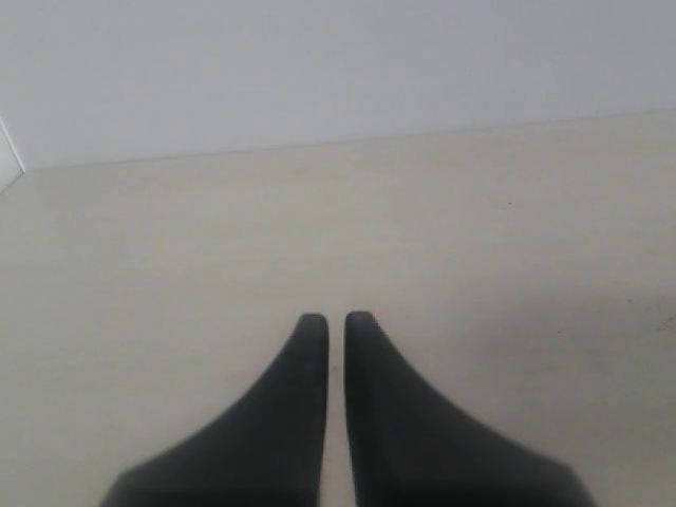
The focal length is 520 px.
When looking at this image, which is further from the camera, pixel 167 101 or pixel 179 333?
pixel 167 101

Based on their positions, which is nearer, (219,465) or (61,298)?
(219,465)

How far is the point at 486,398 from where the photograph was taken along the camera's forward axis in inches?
12.69

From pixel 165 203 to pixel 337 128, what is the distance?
237 mm

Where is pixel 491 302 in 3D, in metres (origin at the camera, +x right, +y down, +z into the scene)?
(0.118, 0.055, 0.395)

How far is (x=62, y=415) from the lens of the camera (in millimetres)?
346

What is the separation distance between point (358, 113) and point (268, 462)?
2.082ft

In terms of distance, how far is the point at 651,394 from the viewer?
12.34 inches

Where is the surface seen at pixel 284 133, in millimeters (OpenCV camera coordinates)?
(-68, -127, 683)

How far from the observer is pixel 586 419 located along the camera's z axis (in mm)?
304

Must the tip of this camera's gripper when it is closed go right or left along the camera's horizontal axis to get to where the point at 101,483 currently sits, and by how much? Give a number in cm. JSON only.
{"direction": "left", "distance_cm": 13.6}

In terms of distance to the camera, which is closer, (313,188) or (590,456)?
(590,456)

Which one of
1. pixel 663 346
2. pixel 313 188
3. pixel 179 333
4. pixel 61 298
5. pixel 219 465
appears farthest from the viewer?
pixel 313 188

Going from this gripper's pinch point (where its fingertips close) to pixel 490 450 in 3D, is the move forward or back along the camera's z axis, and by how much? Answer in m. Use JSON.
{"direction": "back", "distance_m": 0.057}

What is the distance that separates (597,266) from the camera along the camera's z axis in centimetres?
41.9

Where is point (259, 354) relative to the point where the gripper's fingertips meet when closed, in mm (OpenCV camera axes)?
(-57, 58, 255)

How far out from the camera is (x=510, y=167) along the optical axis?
58.1 centimetres

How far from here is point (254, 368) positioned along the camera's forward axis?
0.36m

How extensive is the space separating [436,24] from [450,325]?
0.38 m

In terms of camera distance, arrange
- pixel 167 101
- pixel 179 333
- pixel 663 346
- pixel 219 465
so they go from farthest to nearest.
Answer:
pixel 167 101
pixel 179 333
pixel 663 346
pixel 219 465

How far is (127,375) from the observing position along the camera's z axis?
0.37 m

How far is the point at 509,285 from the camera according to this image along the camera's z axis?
0.41 m

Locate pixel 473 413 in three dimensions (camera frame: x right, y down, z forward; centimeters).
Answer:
(8.3, 11.0, 31.4)

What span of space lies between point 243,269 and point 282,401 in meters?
0.40

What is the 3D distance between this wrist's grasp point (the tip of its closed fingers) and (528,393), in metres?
0.24

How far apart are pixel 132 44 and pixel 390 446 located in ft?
2.15

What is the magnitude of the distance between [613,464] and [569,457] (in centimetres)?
2.1
